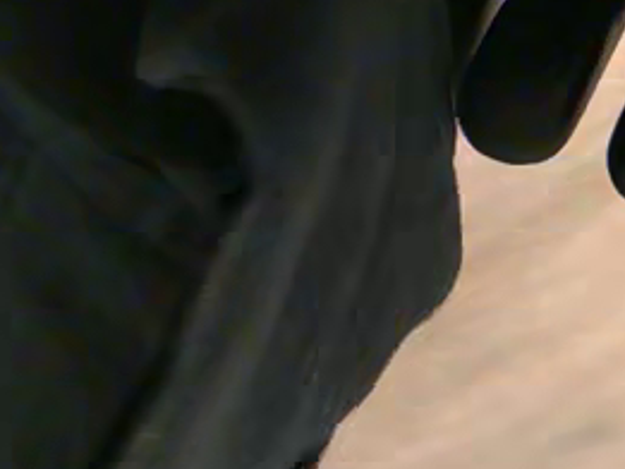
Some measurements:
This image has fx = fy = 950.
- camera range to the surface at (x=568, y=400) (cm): 56.3
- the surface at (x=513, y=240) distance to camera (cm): 60.5
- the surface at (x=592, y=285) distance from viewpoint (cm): 58.2
